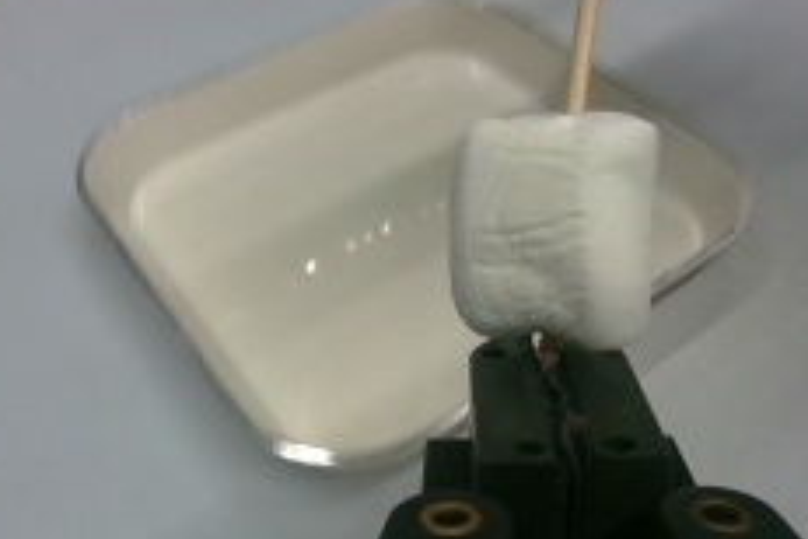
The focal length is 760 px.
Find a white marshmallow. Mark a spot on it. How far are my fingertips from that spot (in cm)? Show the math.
Where the fingertips would meet: pixel (533, 422), depth ≈ 11.4 cm
White marshmallow: pixel (554, 180), depth ≈ 9.1 cm
Forward = object depth - fingertip depth = 9.1 - 11.4 = -2.3 cm
Right of the fingertips ≈ 0.1 cm
Down from the fingertips ≈ -3.0 cm
Straight-line distance = sqrt(forward^2 + right^2 + down^2) = sqrt((-2.3)^2 + 0.1^2 + (-3.0)^2) = 3.8 cm
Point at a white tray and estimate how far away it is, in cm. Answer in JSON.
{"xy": [264, 183], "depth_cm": 23.7}
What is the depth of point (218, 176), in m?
0.240
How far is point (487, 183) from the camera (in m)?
0.093
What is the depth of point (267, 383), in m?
0.193
